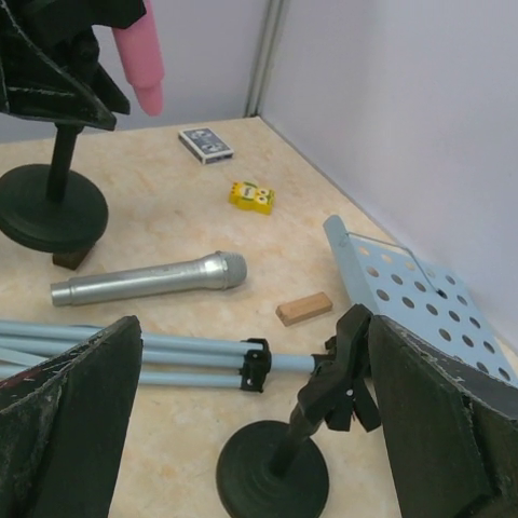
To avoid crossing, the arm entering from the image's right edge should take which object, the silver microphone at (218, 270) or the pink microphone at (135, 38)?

The silver microphone.

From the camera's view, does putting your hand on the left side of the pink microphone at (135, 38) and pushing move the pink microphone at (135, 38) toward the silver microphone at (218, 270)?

Yes.

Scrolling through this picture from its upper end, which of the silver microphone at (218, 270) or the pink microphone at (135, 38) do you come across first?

The pink microphone.

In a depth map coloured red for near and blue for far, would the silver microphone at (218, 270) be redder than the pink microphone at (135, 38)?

No.

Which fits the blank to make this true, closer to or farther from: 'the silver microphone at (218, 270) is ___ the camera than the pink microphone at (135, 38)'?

Farther from.

